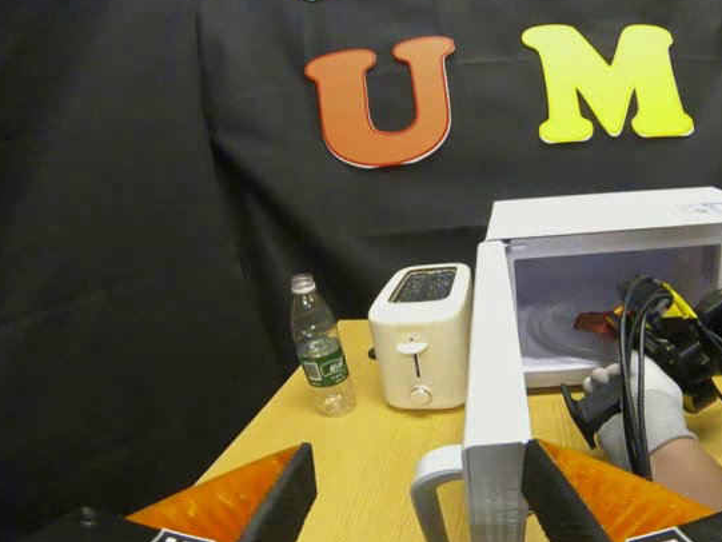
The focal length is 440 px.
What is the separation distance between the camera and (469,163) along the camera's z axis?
818 millimetres

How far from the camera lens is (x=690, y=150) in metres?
0.675

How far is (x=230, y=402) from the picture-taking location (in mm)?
910

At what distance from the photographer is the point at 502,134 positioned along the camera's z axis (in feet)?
2.587

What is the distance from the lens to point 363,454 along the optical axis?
1.585 feet

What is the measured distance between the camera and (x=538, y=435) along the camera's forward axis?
439mm

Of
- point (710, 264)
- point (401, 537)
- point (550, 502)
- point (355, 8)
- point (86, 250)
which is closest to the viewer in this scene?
point (550, 502)

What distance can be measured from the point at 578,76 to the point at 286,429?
2.994ft

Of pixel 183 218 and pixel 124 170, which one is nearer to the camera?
pixel 124 170

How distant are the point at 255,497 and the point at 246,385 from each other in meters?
0.893

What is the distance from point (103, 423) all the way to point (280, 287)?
21.34 inches

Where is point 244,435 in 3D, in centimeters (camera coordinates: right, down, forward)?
(-17.2, 26.2, 55.0)

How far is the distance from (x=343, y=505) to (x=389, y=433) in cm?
13.8

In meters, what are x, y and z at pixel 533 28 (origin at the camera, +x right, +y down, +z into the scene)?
(0.341, -0.586, 0.712)

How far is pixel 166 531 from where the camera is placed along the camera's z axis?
0.255 ft

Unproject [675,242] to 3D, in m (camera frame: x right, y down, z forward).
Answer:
(0.361, -0.037, 0.395)

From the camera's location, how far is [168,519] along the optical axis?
9.0 cm

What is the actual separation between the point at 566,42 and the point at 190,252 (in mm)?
938

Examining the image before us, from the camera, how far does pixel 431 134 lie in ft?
2.688

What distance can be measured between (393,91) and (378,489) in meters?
0.803

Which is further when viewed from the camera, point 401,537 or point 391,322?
point 391,322

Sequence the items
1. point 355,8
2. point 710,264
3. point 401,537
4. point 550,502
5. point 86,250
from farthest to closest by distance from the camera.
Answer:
1. point 355,8
2. point 86,250
3. point 710,264
4. point 401,537
5. point 550,502

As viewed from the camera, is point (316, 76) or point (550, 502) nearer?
point (550, 502)
